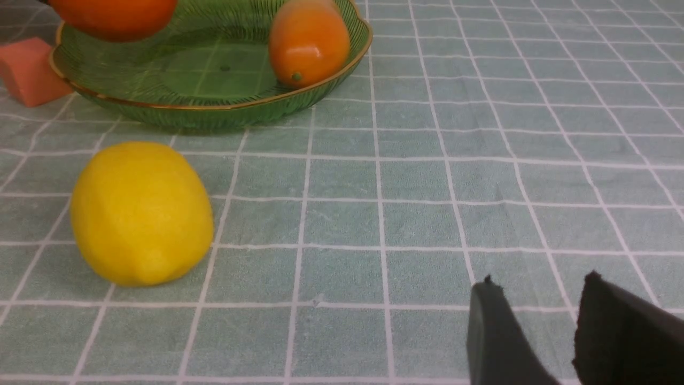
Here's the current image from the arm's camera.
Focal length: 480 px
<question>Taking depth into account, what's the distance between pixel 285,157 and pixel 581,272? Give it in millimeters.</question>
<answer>203</answer>
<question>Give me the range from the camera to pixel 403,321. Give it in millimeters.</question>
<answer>247</answer>
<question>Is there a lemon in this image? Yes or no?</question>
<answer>Yes.</answer>
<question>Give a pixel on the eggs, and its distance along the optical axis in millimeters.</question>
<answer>No eggs visible.</answer>
